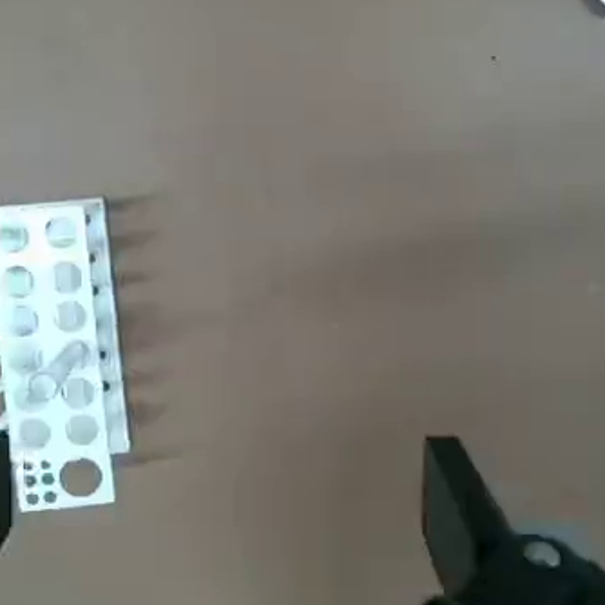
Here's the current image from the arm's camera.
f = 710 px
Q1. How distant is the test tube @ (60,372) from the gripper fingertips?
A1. around 0.386 meters

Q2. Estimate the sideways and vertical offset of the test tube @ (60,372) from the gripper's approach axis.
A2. left: 0.142 meters, down: 0.106 meters

